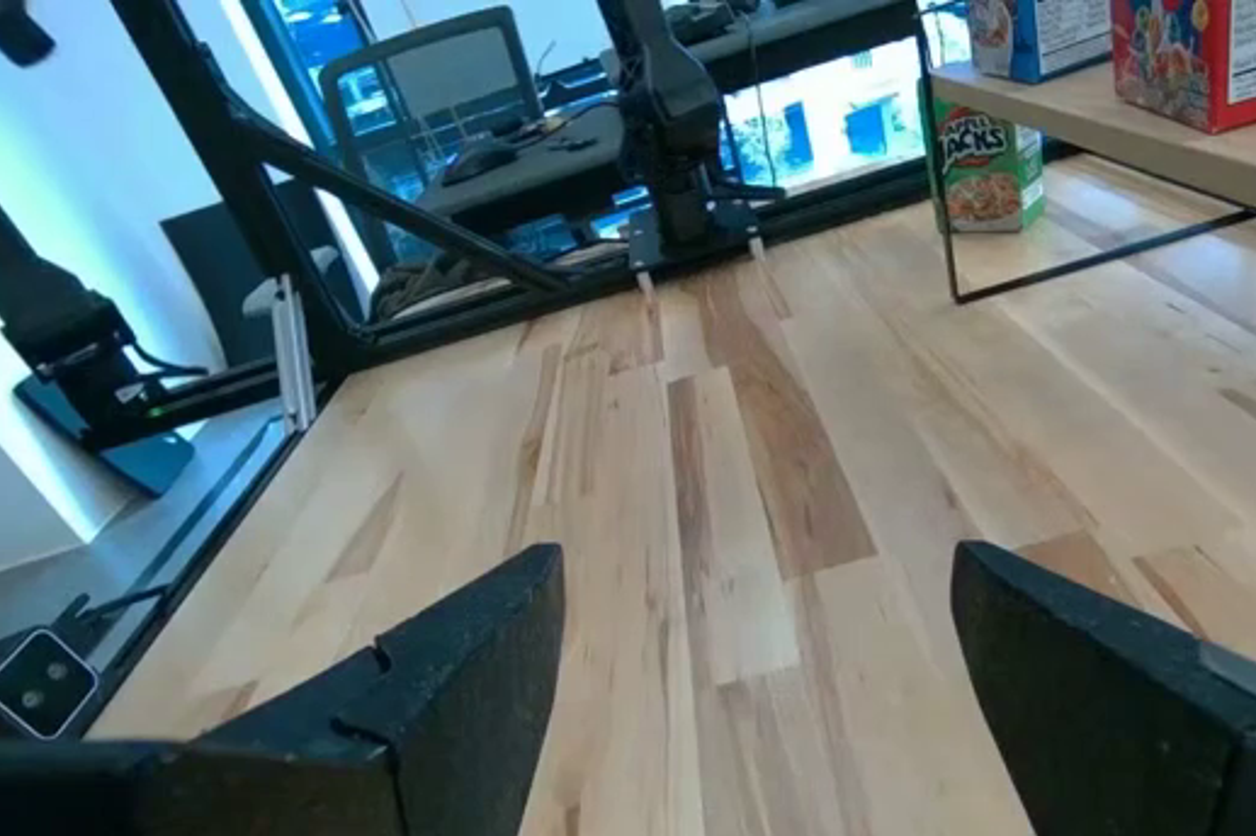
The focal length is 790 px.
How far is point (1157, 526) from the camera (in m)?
0.31
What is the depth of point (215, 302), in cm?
356.4
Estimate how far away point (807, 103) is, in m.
1.12
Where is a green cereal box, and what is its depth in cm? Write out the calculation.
Location: (994, 166)
Edges: (943, 165), (1040, 165)
Span in the image = 1040 - 943 = 97 px
Real span ≈ 7.0 cm
Depth = focal length * real span / span in the image = 790 * 7.0 / 97 = 57.0 cm
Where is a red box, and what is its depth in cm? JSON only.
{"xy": [1225, 61], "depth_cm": 23.1}
